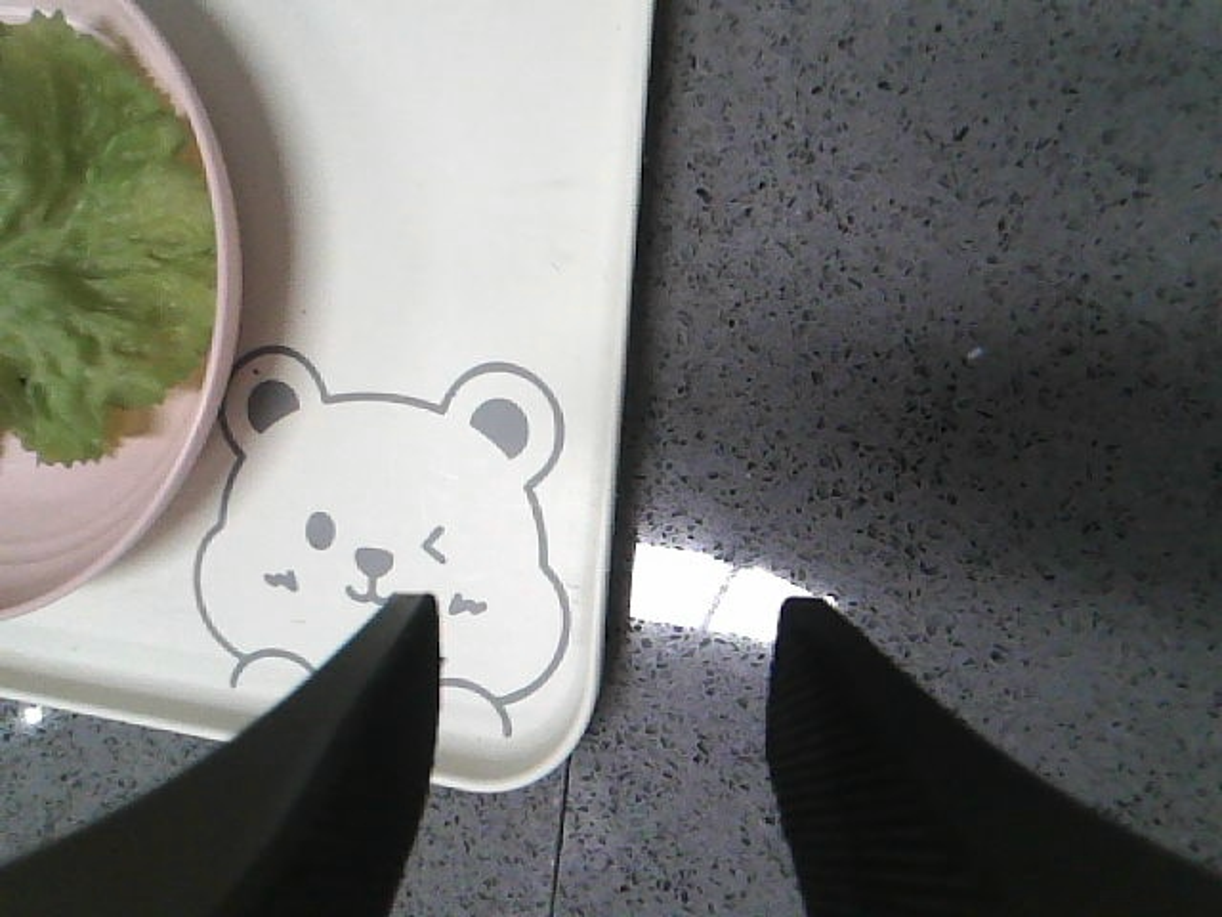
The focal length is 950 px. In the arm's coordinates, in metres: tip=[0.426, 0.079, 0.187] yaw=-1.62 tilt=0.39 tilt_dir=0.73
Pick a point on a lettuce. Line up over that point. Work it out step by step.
Lettuce: at (107, 239)
Spot straight below the gripper: (732, 506)
Error right in the image ~ -0.170 m
Error up in the image ~ 0.064 m
Image right, in the arm's axes = (cos(yaw), sin(yaw)) = (cos(-1.62), sin(-1.62)) = (-0.049, -0.999)
Image up, in the arm's axes = (-sin(yaw), cos(yaw)) = (0.999, -0.049)
Move = error right * image right + error up * image up = -0.170 * (-0.049, -0.999) + 0.064 * (0.999, -0.049) = (0.072, 0.167) m
New position = tip + move = (0.426, 0.079) + (0.072, 0.167) = (0.498, 0.246) m
Length of the move = sqrt(0.072**2 + 0.167**2) = 0.182 m
Lined up before moving (within 0.02 m)? 0.182 >= 0.02, so no
